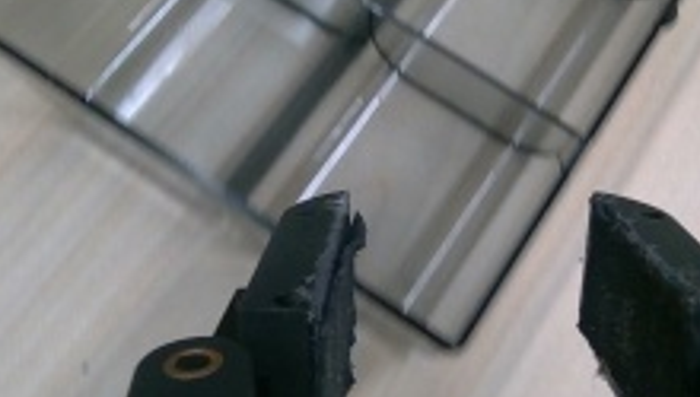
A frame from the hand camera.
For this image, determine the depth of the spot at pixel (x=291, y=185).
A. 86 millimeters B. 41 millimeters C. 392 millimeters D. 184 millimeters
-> D
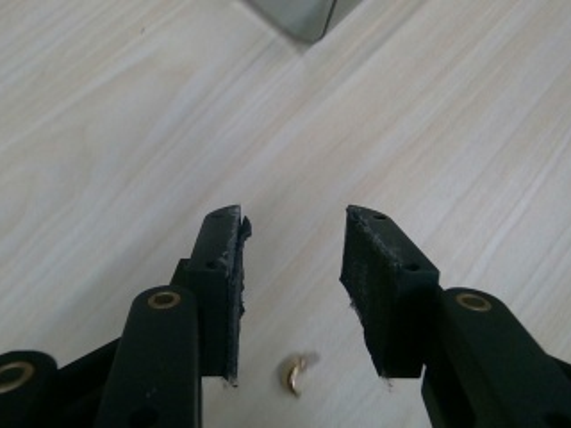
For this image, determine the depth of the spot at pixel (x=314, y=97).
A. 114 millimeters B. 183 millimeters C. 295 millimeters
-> B
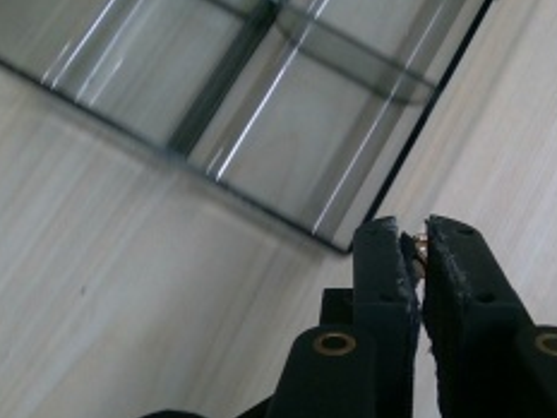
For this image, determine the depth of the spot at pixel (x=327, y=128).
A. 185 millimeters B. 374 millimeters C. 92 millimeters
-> A
